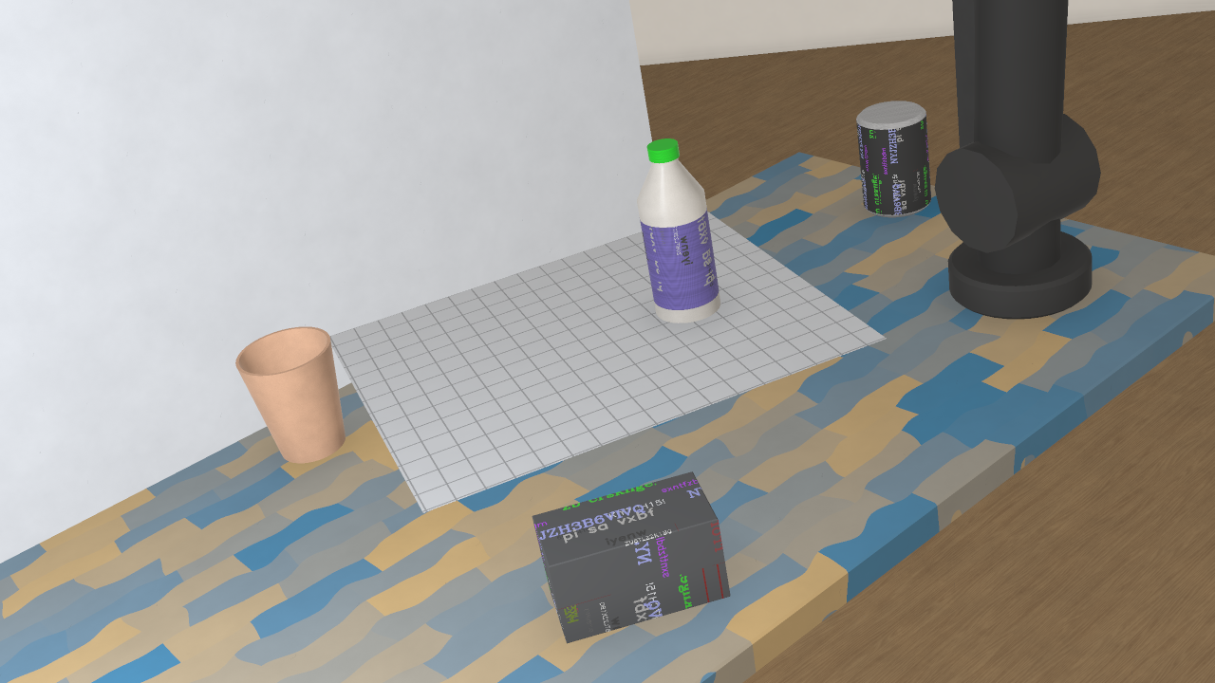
In the real scene, the cup at (296, 392) and the bottle at (677, 238) are separated by 0.39 m, point to point.
Depth-wise, of the box at (632, 556) and the can at (894, 158), the nearer is the box.
The 3D distance between the can at (894, 158) and the box at (632, 556) comes to 0.68 m.
Of the point at (894, 106) and the point at (488, 506), the more remote from the camera is the point at (894, 106).
Judging by eye, the cup at (296, 392) is 1.24 m from the camera.
